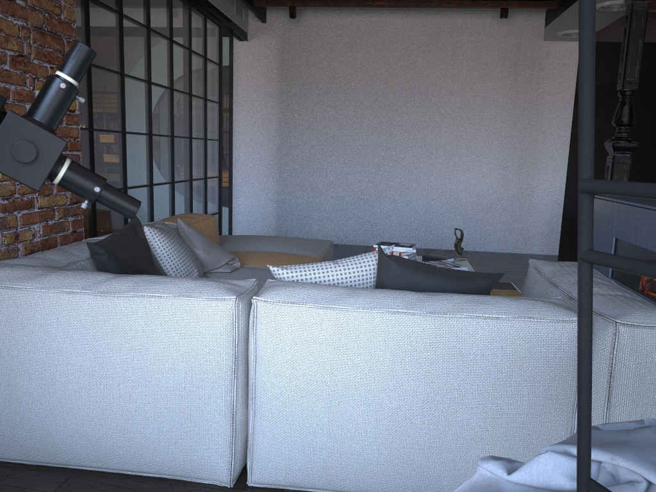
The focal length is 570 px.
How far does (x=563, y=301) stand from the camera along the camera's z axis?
1.87 meters

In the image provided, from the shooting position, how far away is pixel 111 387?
1817 mm

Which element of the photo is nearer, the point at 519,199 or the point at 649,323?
the point at 649,323

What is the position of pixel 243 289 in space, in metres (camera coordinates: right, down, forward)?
(-0.28, 0.13, 1.91)

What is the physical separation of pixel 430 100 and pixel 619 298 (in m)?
5.11

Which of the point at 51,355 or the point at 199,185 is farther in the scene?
the point at 199,185

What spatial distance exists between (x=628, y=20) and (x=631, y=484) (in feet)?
16.1

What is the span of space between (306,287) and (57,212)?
61.0 inches

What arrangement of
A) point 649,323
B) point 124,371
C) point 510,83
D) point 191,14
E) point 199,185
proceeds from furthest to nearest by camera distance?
point 510,83 > point 199,185 > point 191,14 > point 124,371 > point 649,323

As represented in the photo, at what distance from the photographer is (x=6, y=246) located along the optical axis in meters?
2.39

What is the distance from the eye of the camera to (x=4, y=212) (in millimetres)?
2360

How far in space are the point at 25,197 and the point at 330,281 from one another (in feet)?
4.76

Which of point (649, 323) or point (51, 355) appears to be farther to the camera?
point (51, 355)

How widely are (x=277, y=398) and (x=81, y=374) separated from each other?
2.09ft

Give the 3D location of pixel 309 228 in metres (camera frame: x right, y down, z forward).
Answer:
(-0.22, -0.26, 7.00)

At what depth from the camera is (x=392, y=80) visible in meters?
6.60

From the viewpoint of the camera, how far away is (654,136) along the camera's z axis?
7.70 metres

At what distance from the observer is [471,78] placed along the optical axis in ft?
21.3

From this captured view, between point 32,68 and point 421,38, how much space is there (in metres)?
4.92

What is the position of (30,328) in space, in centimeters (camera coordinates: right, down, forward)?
(-97, 26, 185)

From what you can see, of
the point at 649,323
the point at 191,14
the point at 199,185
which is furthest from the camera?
the point at 199,185

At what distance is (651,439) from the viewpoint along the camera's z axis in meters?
0.68

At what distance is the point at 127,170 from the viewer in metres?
3.87
